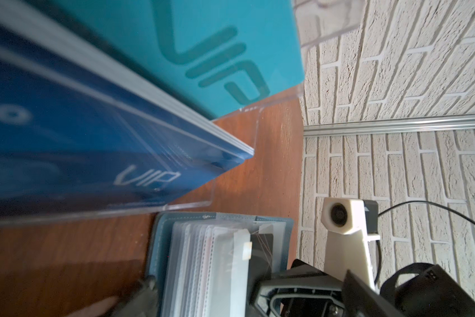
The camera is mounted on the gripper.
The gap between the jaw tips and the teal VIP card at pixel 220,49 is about 9.4 centimeters.
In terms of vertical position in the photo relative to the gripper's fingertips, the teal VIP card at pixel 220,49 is further up.
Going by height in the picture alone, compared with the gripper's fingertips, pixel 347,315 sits lower.
